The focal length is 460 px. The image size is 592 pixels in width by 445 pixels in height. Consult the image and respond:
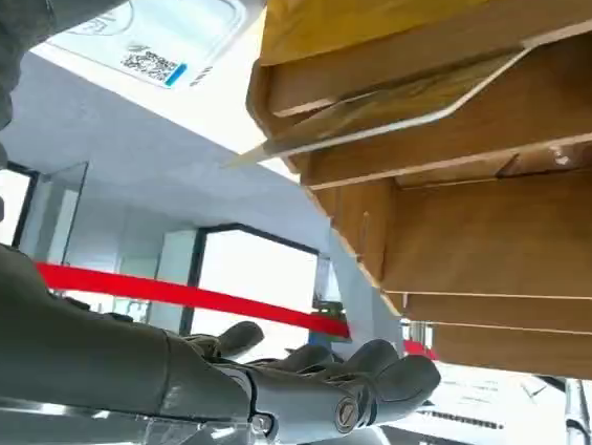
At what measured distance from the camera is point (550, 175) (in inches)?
7.28

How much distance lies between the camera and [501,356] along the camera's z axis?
0.218m

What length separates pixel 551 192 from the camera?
7.16 inches

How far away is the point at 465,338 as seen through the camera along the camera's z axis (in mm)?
228
